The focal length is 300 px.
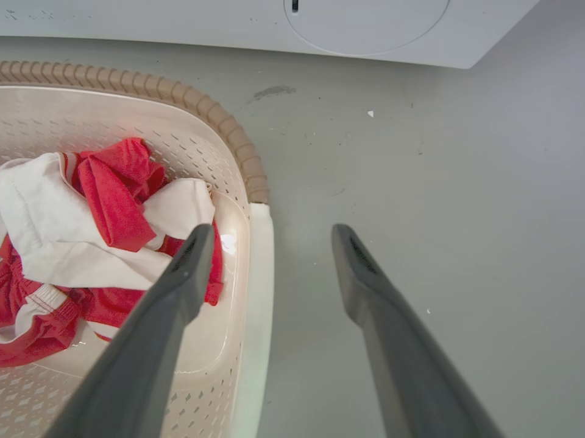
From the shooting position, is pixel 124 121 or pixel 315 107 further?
pixel 315 107

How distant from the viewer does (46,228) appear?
8.47 inches

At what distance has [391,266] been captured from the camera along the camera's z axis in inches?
11.49

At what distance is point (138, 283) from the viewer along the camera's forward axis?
0.235 meters

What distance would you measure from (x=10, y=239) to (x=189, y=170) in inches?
5.88

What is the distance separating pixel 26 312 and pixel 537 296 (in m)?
0.448

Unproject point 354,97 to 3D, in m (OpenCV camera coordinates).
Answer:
(0.062, -0.122, 0.307)

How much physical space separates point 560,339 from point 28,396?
47.5 cm

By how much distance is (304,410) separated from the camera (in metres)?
0.276

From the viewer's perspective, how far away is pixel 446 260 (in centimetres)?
29.4

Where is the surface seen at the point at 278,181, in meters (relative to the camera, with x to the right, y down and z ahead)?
(-0.014, -0.037, 0.295)

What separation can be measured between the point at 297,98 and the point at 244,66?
66mm

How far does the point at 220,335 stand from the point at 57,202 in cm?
17.7

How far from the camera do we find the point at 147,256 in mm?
243

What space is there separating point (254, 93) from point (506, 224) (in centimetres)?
27.5

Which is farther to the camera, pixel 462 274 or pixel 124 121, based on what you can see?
pixel 462 274

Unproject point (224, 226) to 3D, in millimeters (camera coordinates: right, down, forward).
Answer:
(-66, 7, 288)

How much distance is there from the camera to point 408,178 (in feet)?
0.991

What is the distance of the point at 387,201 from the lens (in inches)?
11.76

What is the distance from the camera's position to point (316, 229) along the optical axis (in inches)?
11.56

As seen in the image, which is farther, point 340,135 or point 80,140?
point 340,135
